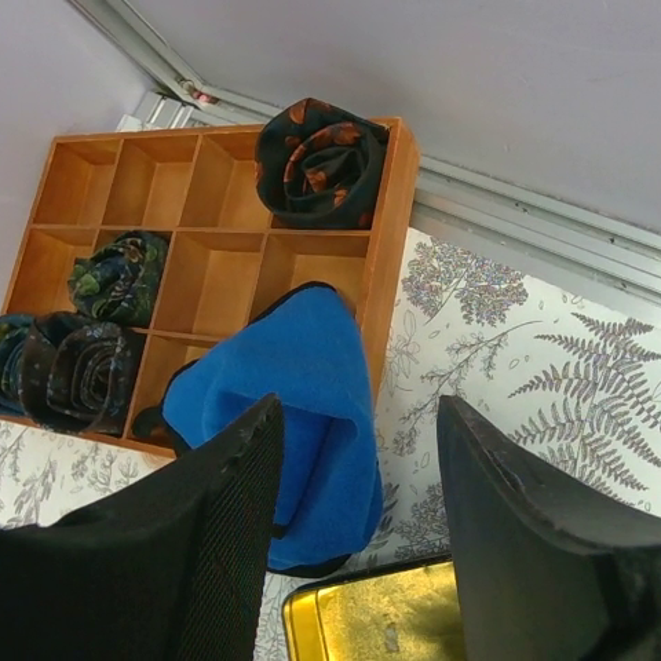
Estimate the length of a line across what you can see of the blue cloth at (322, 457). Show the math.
True span ≈ 13.8 cm
Edge pixels: (235, 335), (373, 529)
Span in pixels = sqrt((373 - 235)^2 + (529 - 335)^2) = 238 px
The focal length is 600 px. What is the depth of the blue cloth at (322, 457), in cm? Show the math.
Depth = focal length * true span / span in pixels = 600 * 13.8 / 238 = 34.8 cm
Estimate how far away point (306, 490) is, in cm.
34.6
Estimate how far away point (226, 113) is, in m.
0.586
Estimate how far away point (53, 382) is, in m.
0.464
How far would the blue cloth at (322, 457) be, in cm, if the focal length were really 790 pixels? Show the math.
Depth = focal length * true span / span in pixels = 790 * 13.8 / 238 = 45.8 cm
